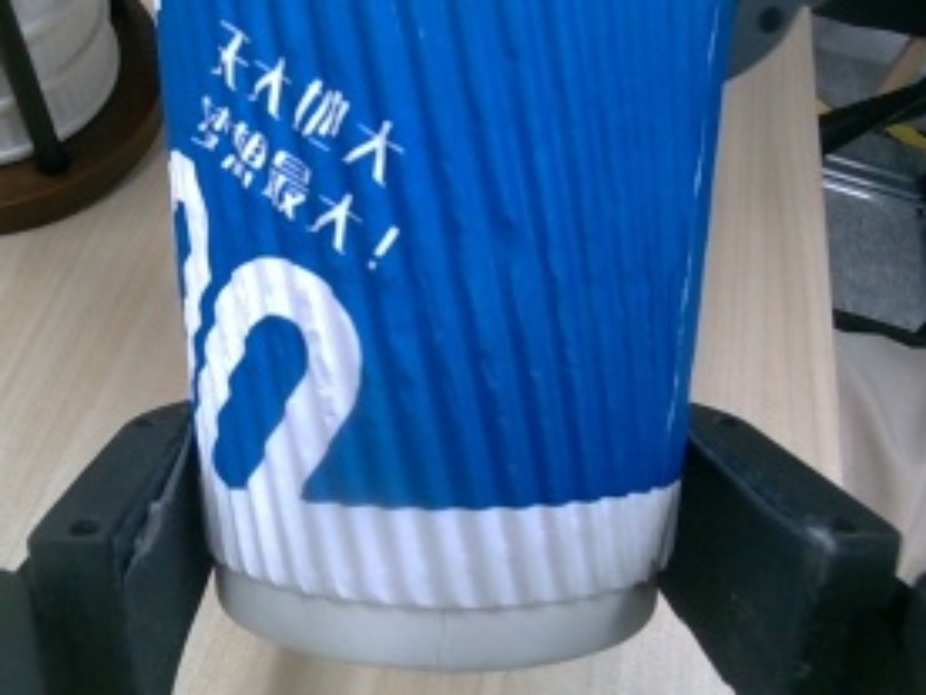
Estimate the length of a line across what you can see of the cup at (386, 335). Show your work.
Physical size ~ 4.7 cm
Edges: (189, 335), (692, 335)
Size in the image = 692 - 189 = 503 px
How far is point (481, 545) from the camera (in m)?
0.063
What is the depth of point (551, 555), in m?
0.064
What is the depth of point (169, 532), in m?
0.073
